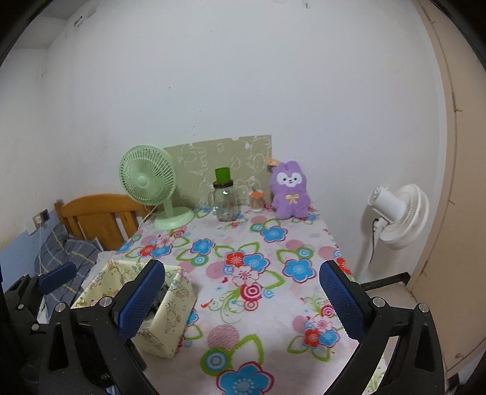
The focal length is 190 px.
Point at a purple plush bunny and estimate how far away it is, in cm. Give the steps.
Pixel: (287, 181)
Endpoints: (272, 193), (306, 188)
Size in the image = sqrt((306 - 272)^2 + (193 - 188)^2) = 34 px
Real size ≈ 12.2 cm
Distance from the camera = focal length * real size / size in the image = 190 * 12.2 / 34 = 68.2 cm
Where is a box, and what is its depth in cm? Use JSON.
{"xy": [159, 334], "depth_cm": 20.7}
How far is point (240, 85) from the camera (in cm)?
59.4
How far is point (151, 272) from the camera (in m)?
0.09
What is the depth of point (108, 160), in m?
0.75
